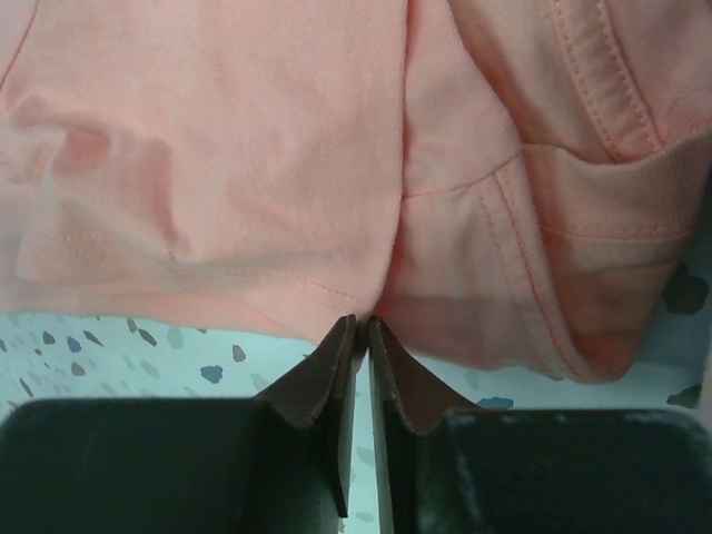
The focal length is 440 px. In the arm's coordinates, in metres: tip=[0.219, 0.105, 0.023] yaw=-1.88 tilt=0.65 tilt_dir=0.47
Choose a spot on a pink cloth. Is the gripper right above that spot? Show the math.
Pink cloth: pixel (475, 171)
Spot straight below the gripper: (361, 325)
Error right in the picture: about 0.035 m
Error up in the picture: about 0.056 m
Picture right, in the arm's axes = (cos(yaw), sin(yaw)) = (cos(-1.88), sin(-1.88)) = (-0.304, -0.953)
Picture up, in the arm's axes = (-sin(yaw), cos(yaw)) = (0.953, -0.304)
Move = error right * picture right + error up * picture up = 0.035 * (-0.304, -0.953) + 0.056 * (0.953, -0.304) = (0.043, -0.050) m
Goal = tip + move = (0.219, 0.105) + (0.043, -0.050) = (0.262, 0.055) m
Length of the move = sqrt(0.043^2 + (-0.050)^2) = 0.066 m
Lined up (within 0.02 m)? 0.066 >= 0.02, so no
